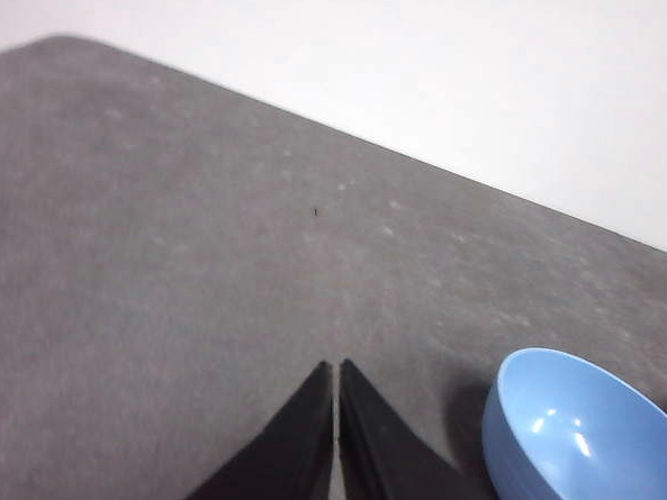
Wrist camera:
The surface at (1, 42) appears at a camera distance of 25.6 inches.
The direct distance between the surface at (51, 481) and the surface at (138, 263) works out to 6.0 inches.
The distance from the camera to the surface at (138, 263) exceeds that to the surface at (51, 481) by 5.0 inches.
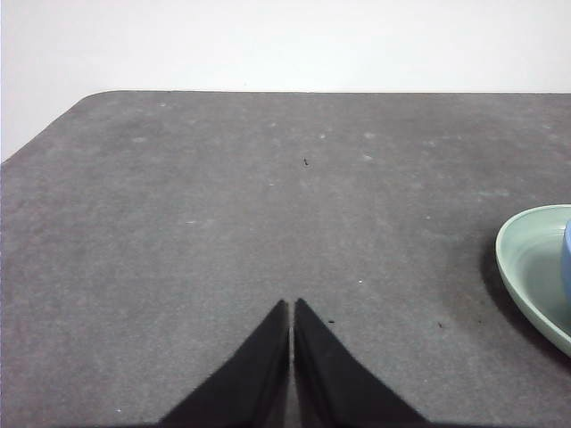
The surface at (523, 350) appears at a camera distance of 10.1 inches.
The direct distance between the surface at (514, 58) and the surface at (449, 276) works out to 21.7 inches.
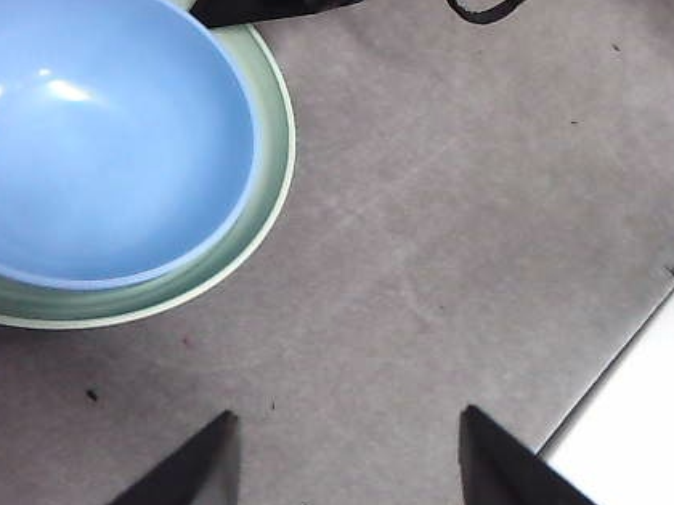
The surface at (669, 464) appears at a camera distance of 14.4 inches.
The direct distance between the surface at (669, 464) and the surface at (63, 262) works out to 12.0 inches.
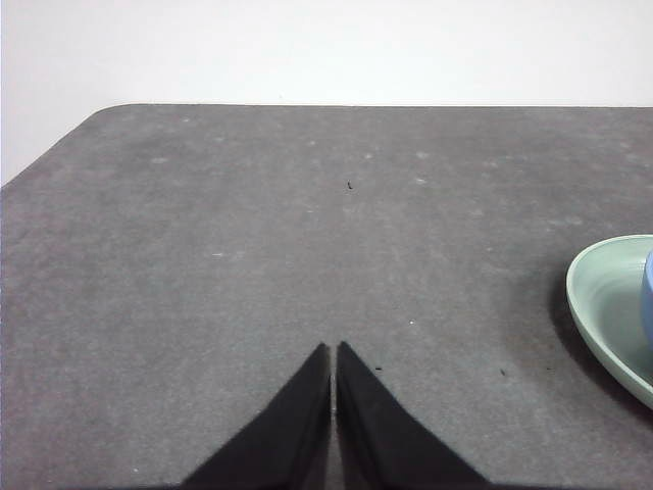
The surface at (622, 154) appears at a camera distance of 22.2 inches.
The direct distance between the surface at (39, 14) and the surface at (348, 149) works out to 17.7 inches.
